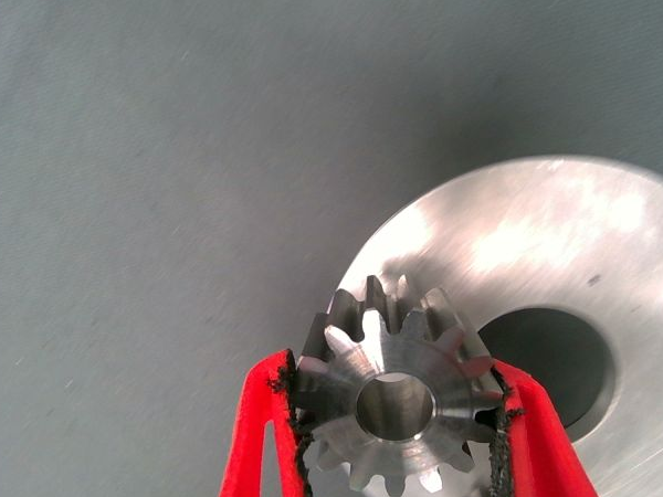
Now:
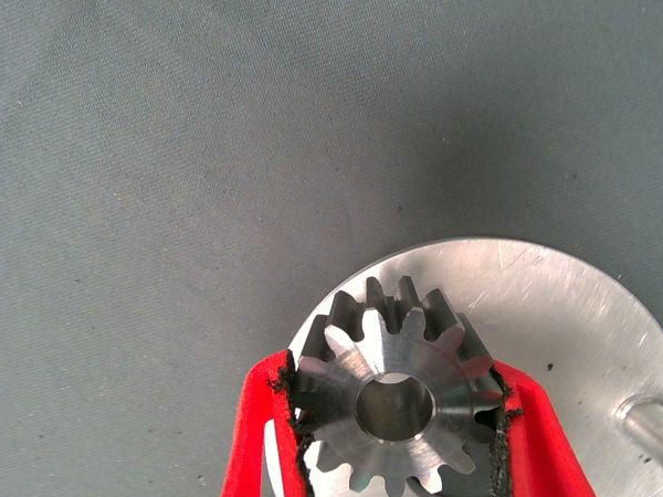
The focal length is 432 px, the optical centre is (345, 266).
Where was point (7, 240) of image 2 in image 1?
[64, 95]
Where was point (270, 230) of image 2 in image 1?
[346, 95]
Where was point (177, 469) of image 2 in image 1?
[229, 354]
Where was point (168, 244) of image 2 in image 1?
[236, 107]
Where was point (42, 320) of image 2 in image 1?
[97, 187]
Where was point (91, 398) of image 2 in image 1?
[144, 273]
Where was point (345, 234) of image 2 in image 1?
[427, 103]
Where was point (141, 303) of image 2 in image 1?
[203, 171]
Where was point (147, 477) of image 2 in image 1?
[197, 361]
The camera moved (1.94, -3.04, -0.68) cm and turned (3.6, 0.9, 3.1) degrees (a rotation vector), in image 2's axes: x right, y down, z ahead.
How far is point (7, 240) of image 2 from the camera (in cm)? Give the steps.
Same point in image 1: (64, 95)
Lens distortion: small
With the camera's turn undone = (64, 95) rotated by (-3.6, -0.9, -3.1) degrees = (52, 139)
Shift in y = 139 - 240 = -101 px
Pixels from centre = 139 - 266 = -127 px
Depth = (focal length * move down - pixels from centre * move ahead) / shift = (432 * (-3.04) - (-127) * (-0.68)) / (-101) = (-1313.28 - 86.36) / (-101) = -1399.64 / (-101) = 13.9 cm
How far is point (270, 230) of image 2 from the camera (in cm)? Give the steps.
Same point in image 1: (346, 95)
Lens distortion: small
With the camera's turn undone = (346, 95) rotated by (-3.6, -0.9, -3.1) degrees = (331, 126)
Shift in y = 126 - 230 = -104 px
Pixels from centre = 126 - 266 = -140 px
Depth = (focal length * move down - pixels from centre * move ahead) / shift = (432 * (-3.04) - (-140) * (-0.68)) / (-104) = (-1313.28 - 95.2) / (-104) = -1408.48 / (-104) = 13.5 cm
